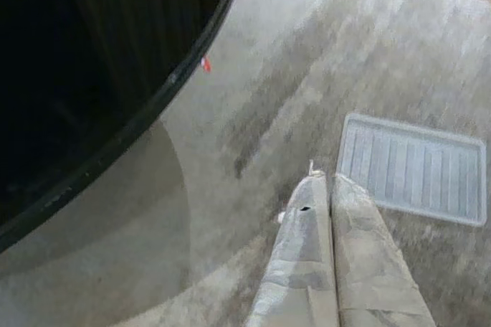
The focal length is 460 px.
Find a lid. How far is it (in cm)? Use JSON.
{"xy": [412, 169], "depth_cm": 84.8}
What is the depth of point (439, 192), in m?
0.83
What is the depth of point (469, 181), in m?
0.84
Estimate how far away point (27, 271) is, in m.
0.71
